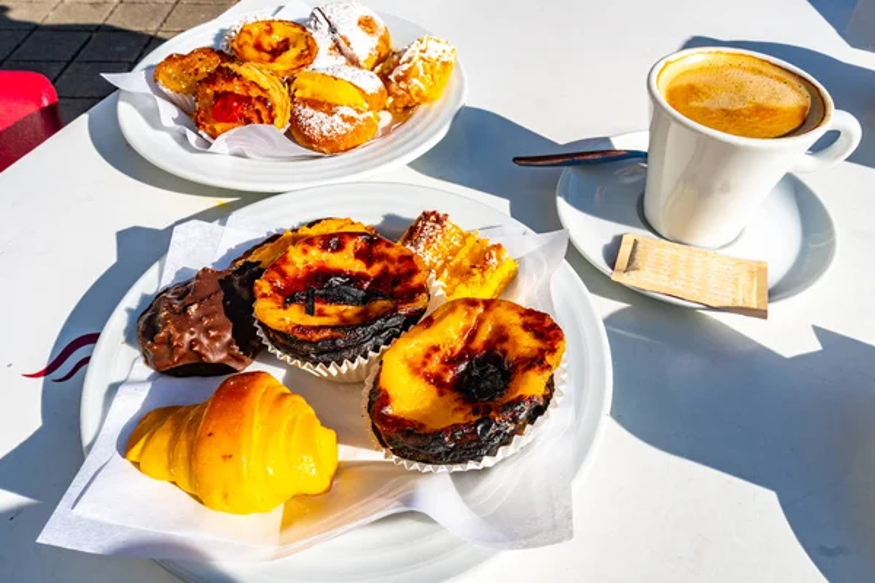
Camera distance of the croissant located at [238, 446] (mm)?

I'd say 306mm.

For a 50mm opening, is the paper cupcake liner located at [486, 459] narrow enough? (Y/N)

N

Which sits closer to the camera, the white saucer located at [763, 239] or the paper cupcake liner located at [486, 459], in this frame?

The paper cupcake liner, by the look of it.

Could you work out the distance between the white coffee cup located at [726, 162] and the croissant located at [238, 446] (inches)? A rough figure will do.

Looks like 9in.

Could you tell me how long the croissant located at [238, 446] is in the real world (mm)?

It's 75mm long.

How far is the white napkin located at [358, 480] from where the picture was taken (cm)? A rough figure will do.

Its depth is about 33cm.

